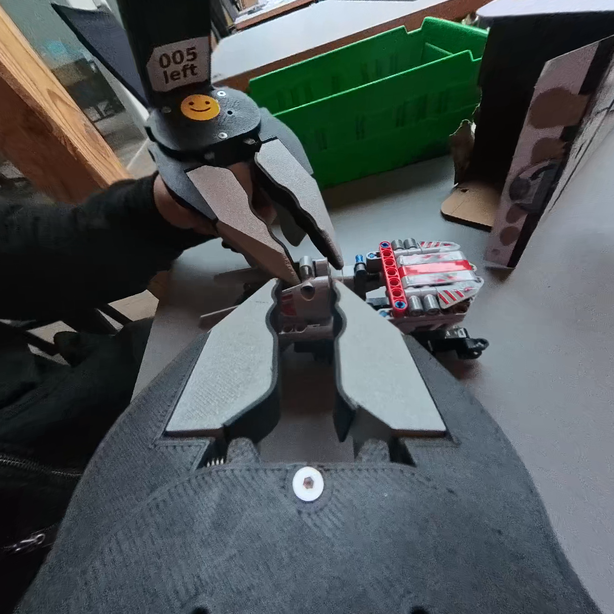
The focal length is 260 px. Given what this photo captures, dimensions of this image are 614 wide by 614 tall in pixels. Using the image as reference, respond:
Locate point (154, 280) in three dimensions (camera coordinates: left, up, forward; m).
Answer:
(0.612, 0.106, 1.035)

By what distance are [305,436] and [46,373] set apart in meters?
0.307

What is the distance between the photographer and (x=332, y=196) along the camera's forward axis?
34.4cm

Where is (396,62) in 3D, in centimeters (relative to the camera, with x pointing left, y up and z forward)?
(-14.0, 38.4, 40.4)

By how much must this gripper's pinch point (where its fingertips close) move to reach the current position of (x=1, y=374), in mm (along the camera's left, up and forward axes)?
(312, -84, 111)

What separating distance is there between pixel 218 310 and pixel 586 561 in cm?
29.0

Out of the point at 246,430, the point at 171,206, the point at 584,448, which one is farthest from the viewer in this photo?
the point at 171,206

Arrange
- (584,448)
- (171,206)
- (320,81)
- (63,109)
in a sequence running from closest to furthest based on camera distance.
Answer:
1. (584,448)
2. (171,206)
3. (320,81)
4. (63,109)

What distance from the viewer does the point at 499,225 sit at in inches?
7.68

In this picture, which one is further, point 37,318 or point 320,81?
point 320,81

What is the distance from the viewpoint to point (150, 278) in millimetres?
317

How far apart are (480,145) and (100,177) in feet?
3.104

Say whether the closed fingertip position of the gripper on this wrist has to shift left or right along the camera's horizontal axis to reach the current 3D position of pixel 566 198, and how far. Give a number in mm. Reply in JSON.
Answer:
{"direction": "right", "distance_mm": 249}

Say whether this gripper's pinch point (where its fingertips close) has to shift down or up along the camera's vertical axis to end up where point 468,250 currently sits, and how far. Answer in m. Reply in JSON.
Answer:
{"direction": "up", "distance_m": 0.038}

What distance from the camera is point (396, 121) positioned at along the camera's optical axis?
0.296m

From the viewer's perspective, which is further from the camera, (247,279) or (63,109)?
(63,109)

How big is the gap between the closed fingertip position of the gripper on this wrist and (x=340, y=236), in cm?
15.9

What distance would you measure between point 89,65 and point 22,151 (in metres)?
4.102

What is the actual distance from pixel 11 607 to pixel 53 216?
13.08 inches

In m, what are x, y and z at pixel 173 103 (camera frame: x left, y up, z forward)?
(0.090, 0.137, 0.173)

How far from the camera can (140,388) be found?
234 mm

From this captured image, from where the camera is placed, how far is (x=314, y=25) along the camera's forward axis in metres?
0.808

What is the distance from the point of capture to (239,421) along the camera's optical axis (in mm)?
65

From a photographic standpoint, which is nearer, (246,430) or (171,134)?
(246,430)

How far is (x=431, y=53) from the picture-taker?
375mm

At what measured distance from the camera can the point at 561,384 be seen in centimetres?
15.9

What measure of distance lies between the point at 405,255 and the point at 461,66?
252 mm
